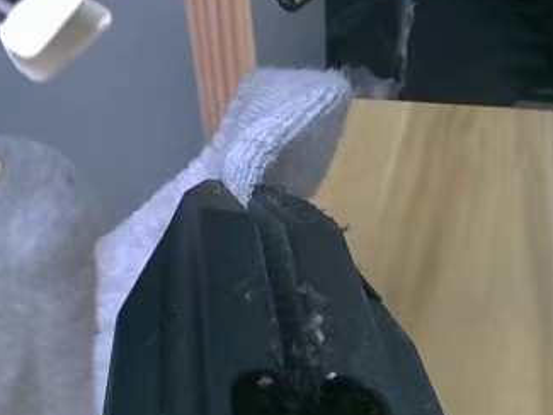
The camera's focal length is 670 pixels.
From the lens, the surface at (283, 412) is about 0.06 m away.
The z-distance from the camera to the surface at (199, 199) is 0.08 m.
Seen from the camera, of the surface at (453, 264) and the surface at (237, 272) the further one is the surface at (453, 264).
